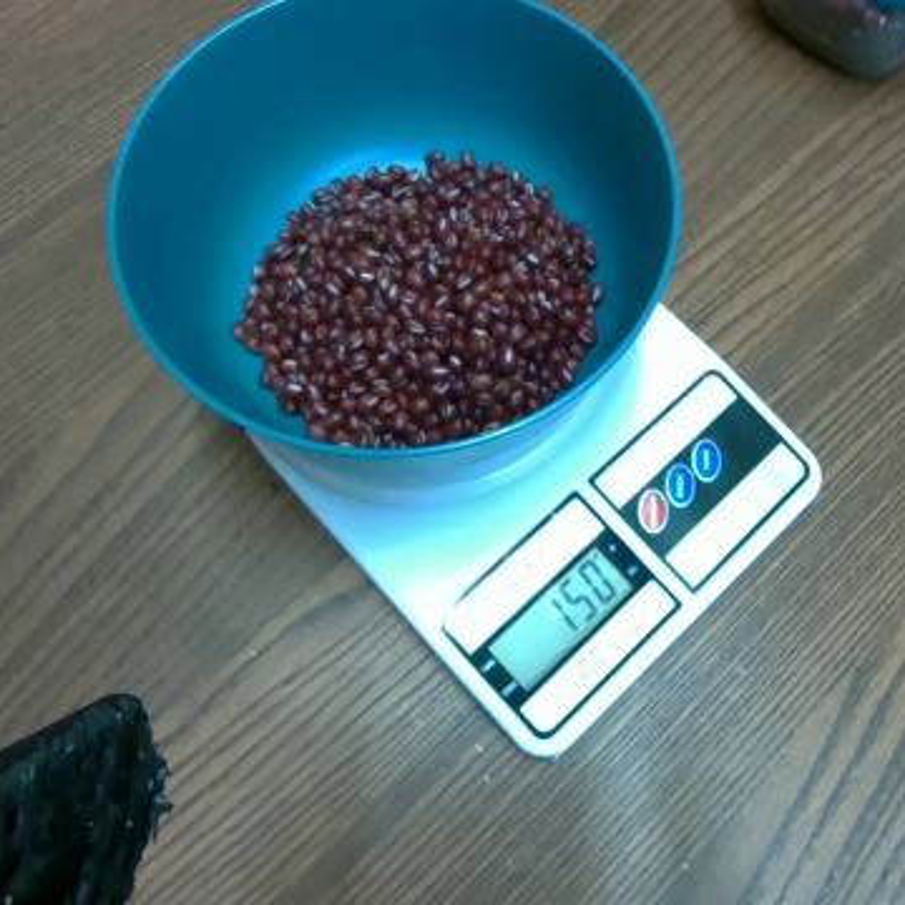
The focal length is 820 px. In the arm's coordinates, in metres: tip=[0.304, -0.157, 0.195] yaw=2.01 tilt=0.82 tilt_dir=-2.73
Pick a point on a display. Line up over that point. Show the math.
Display: pixel (581, 599)
Spot straight below the gripper: (533, 758)
Offset right in the image: about 0.015 m
Offset up in the image: about 0.054 m
Image right, in the arm's axes = (cos(yaw), sin(yaw)) = (cos(2.01), sin(2.01)) = (-0.425, 0.905)
Image up, in the arm's axes = (-sin(yaw), cos(yaw)) = (-0.905, -0.425)
Move = offset right * image right + offset up * image up = 0.015 * (-0.425, 0.905) + 0.054 * (-0.905, -0.425) = (-0.055, -0.009) m
Target = tip + move = (0.304, -0.157) + (-0.055, -0.009) = (0.249, -0.166) m
Distance to move = sqrt((-0.055)^2 + (-0.009)^2) = 0.056 m
Lined up to begin with (within 0.02 m)? 0.056 >= 0.02, so no
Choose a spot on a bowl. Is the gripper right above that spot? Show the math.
Bowl: pixel (335, 86)
Spot straight below the gripper: (533, 758)
Offset right in the image: about -0.077 m
Offset up in the image: about 0.223 m
Image right, in the arm's axes = (cos(yaw), sin(yaw)) = (cos(2.01), sin(2.01)) = (-0.425, 0.905)
Image up, in the arm's axes = (-sin(yaw), cos(yaw)) = (-0.905, -0.425)
Move = offset right * image right + offset up * image up = -0.077 * (-0.425, 0.905) + 0.223 * (-0.905, -0.425) = (-0.169, -0.164) m
Target = tip + move = (0.304, -0.157) + (-0.169, -0.164) = (0.135, -0.321) m
Distance to move = sqrt((-0.169)^2 + (-0.164)^2) = 0.235 m
Lined up (within 0.02 m)? 0.235 >= 0.02, so no
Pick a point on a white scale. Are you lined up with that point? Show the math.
White scale: pixel (551, 554)
Spot straight below the gripper: (533, 758)
Offset right in the image: about 0.005 m
Offset up in the image: about 0.069 m
Image right, in the arm's axes = (cos(yaw), sin(yaw)) = (cos(2.01), sin(2.01)) = (-0.425, 0.905)
Image up, in the arm's axes = (-sin(yaw), cos(yaw)) = (-0.905, -0.425)
Move = offset right * image right + offset up * image up = 0.005 * (-0.425, 0.905) + 0.069 * (-0.905, -0.425) = (-0.065, -0.025) m
Target = tip + move = (0.304, -0.157) + (-0.065, -0.025) = (0.239, -0.182) m
Distance to move = sqrt((-0.065)^2 + (-0.025)^2) = 0.070 m
Lined up (within 0.02 m)? 0.070 >= 0.02, so no
